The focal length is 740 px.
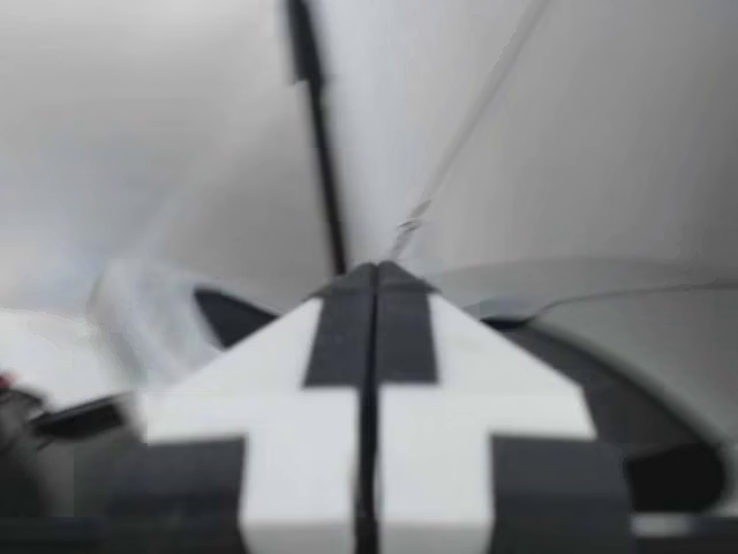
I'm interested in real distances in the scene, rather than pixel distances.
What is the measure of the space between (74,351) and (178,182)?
0.250 meters

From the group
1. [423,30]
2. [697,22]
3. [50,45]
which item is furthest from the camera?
[50,45]

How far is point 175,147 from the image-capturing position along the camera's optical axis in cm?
88.0

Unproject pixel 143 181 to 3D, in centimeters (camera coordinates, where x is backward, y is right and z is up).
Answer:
(-90.7, -27.4, 13.0)

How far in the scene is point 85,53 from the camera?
83.6 centimetres

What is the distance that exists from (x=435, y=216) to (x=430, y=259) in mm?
45

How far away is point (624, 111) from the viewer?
0.421 m

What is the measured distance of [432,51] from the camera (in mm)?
600

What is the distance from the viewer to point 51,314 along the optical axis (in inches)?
40.07

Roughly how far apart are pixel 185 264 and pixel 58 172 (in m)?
0.193

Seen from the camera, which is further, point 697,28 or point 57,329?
point 57,329

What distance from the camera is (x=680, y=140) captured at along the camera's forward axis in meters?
0.387

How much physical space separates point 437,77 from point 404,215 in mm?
151

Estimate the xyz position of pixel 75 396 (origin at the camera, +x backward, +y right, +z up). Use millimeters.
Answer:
(-828, -327, -123)

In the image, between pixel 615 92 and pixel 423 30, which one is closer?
pixel 615 92

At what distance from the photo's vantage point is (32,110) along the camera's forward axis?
879 millimetres

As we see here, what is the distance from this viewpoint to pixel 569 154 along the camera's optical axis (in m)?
0.477

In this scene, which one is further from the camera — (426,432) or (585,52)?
(585,52)

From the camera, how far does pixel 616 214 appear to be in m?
0.446

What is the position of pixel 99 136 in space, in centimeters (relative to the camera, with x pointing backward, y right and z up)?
(-88.6, -32.1, 18.2)

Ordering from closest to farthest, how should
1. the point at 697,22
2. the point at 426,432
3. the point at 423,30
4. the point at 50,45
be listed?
the point at 426,432 → the point at 697,22 → the point at 423,30 → the point at 50,45

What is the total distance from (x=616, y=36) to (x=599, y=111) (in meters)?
0.045

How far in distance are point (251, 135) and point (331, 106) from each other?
0.376ft
